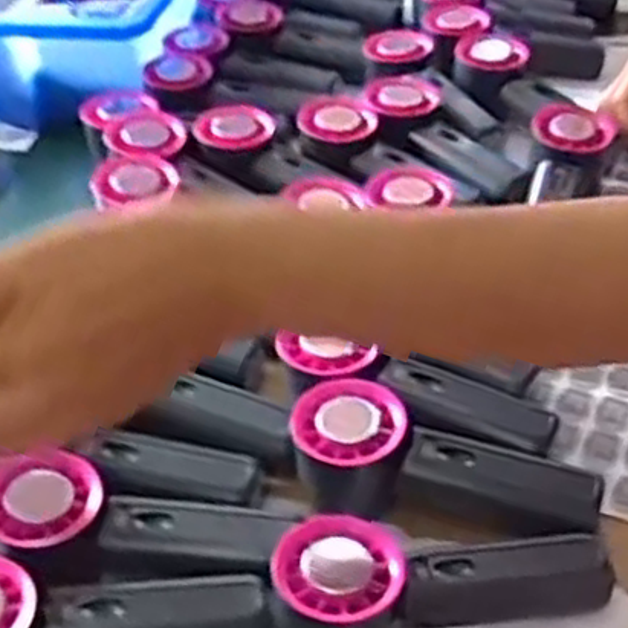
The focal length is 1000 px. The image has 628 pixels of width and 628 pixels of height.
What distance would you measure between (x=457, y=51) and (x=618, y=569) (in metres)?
0.477

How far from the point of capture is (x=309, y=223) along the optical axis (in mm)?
391

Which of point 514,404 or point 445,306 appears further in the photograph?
point 514,404

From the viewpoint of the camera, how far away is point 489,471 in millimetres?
500

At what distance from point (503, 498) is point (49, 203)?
54.0 cm

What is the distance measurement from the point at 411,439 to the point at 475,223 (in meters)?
0.146

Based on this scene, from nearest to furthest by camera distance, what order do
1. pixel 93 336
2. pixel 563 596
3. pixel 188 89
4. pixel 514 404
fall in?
pixel 93 336
pixel 563 596
pixel 514 404
pixel 188 89

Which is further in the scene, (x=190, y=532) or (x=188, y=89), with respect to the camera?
(x=188, y=89)

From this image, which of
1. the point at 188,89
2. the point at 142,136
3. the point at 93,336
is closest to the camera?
the point at 93,336

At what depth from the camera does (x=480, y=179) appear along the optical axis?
720 mm

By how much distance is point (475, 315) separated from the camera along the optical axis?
0.415m

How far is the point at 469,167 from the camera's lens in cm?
72.9

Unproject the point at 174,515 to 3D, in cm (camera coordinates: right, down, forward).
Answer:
(-6.9, 10.1, 49.8)

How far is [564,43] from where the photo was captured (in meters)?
0.896

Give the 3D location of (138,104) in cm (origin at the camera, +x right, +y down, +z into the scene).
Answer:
(-13.5, -16.2, 80.0)

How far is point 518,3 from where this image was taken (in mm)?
933

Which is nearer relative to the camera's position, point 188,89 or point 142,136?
point 142,136

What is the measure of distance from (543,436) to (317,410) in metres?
0.121

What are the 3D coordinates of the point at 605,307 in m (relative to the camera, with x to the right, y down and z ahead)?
(0.124, -0.003, 0.421)

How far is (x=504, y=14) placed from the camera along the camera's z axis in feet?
2.976

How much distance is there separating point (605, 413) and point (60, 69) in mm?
571

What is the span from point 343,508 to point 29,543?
0.160m

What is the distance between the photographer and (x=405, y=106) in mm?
772
